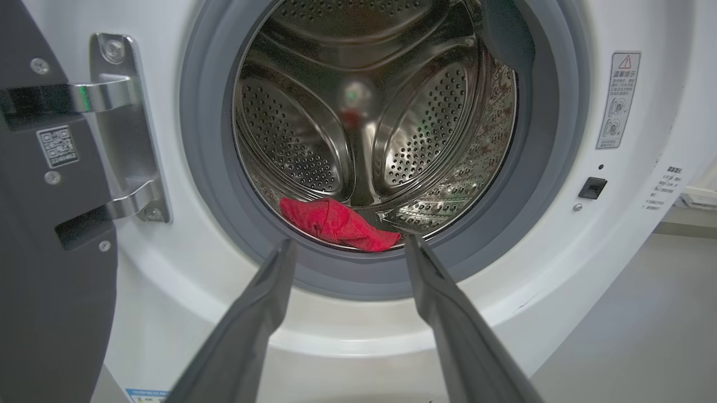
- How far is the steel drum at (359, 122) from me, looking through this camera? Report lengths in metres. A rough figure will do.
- Maybe 0.52 metres.
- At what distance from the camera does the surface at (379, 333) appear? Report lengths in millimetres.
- The surface at (379, 333) sits about 320 millimetres away.
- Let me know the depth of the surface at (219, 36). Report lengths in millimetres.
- 162 millimetres, roughly.
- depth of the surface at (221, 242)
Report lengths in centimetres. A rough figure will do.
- Estimated at 24 centimetres.
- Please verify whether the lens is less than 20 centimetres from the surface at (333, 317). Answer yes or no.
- No
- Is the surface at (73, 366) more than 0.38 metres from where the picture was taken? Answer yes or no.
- No
